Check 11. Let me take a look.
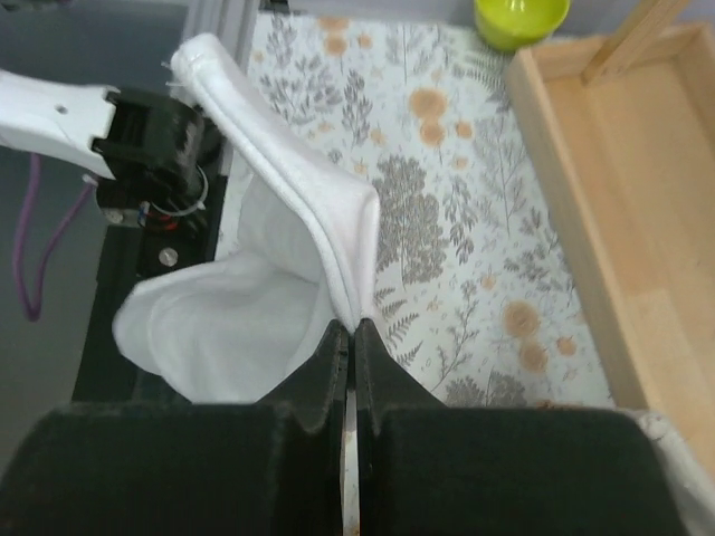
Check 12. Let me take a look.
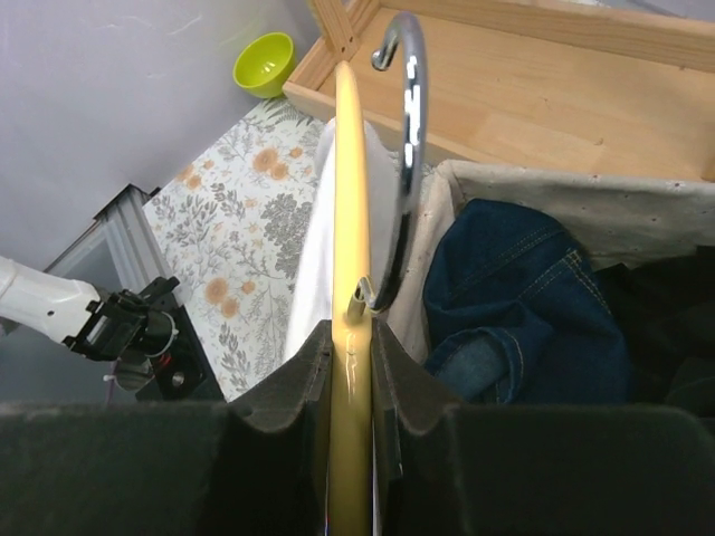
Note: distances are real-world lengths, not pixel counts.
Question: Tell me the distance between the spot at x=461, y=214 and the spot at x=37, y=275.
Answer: 45.0 cm

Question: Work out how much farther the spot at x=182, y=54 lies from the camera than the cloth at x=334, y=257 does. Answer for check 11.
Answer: 2.7 cm

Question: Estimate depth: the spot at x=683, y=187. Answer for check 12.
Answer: 27.9 cm

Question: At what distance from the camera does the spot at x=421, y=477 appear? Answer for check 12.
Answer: 5.0 cm

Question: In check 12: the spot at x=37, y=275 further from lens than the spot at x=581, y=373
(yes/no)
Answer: yes

